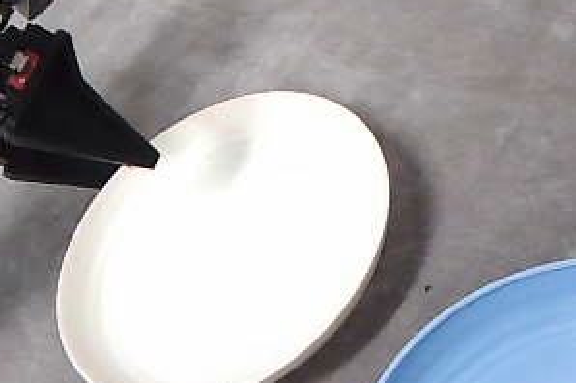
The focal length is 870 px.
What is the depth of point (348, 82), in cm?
52.6
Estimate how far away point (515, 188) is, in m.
0.43
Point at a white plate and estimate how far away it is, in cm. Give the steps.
Position in the image: (215, 264)
Opposite edges: (85, 376), (366, 130)
Apparent size = √((366 − 85)² + (376 − 130)²) = 373 px
Physical size ≈ 19.2 cm
Distance = focal length × physical size ÷ apparent size = 870 × 19.2 ÷ 373 = 44.8 cm
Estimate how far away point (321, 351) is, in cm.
42.2
